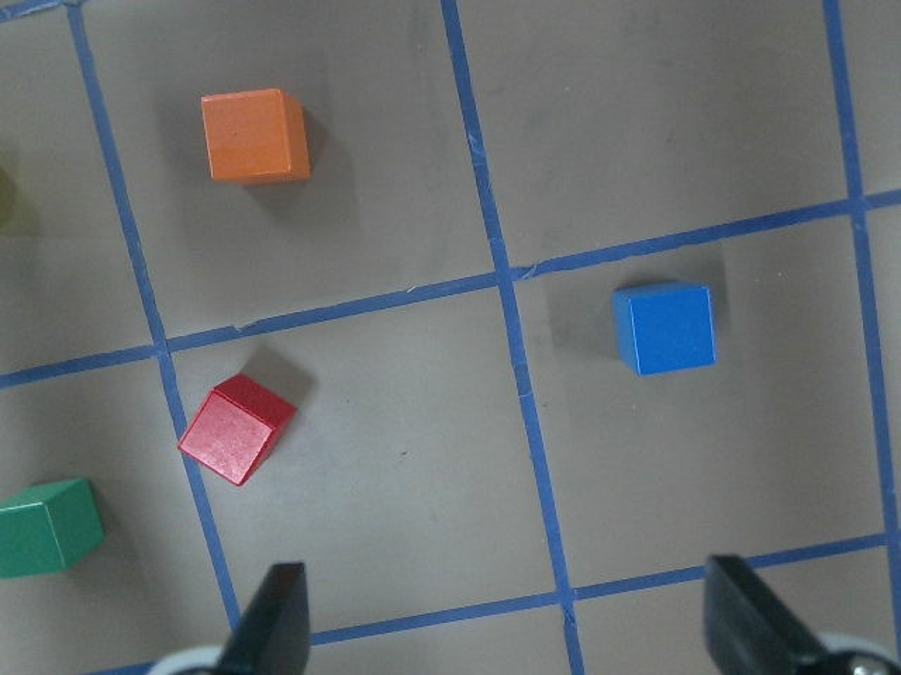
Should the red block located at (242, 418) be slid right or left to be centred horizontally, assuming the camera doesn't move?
right
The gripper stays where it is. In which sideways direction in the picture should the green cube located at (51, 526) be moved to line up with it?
right
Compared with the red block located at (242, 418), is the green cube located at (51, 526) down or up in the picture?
down
